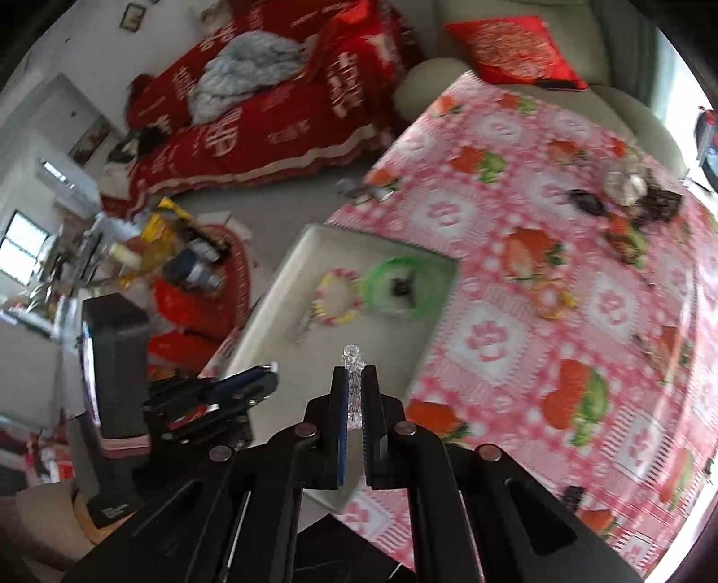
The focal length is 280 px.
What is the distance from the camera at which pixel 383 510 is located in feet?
0.764

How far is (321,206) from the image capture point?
1.167 meters

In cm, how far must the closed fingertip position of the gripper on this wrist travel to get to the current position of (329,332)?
19.6

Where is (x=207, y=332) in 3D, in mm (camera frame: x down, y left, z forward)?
(60, 333, 576)

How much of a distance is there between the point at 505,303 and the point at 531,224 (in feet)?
0.402

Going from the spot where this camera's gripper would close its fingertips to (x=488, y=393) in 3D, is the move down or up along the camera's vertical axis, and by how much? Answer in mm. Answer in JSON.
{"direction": "down", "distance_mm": 51}

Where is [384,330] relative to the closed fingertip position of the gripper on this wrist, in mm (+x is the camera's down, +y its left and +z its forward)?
(-10, -35, 172)

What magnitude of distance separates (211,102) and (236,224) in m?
0.757

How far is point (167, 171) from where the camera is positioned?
1.332 meters

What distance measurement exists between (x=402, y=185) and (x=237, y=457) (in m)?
0.404

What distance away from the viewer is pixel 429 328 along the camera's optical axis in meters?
0.284

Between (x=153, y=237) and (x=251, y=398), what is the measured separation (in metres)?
0.772

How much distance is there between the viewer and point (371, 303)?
317 millimetres

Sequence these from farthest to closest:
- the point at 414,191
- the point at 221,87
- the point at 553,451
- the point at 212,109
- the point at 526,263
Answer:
the point at 212,109
the point at 221,87
the point at 414,191
the point at 526,263
the point at 553,451

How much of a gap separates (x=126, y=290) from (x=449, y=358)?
89.4 centimetres

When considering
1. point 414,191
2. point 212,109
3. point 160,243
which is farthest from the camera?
point 212,109

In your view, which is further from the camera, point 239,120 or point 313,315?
point 239,120

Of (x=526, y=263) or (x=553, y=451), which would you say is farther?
(x=526, y=263)

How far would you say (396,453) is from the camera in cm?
7.3

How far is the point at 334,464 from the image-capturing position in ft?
0.222

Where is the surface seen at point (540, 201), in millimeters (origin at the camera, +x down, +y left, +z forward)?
(-144, -261, 295)

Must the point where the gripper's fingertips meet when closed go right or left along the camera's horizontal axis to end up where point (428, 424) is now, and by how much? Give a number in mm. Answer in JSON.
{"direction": "right", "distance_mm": 77}

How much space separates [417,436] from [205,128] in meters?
1.684

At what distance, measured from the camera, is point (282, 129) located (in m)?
0.973

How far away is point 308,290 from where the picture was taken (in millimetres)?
357

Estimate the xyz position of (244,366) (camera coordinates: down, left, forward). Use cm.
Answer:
(7.9, 14.2, 34.2)

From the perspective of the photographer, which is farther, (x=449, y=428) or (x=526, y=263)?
(x=526, y=263)
